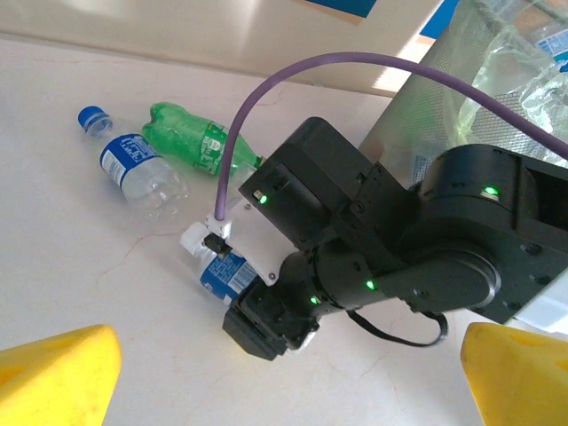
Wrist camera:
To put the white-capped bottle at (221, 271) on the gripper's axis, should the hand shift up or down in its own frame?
Go down.
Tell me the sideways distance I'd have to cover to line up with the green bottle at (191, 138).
Something like 0.113 m left.
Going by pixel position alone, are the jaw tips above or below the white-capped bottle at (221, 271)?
In the photo, the jaw tips are below the white-capped bottle at (221, 271).
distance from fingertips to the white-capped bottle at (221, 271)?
It's 0.272 m.
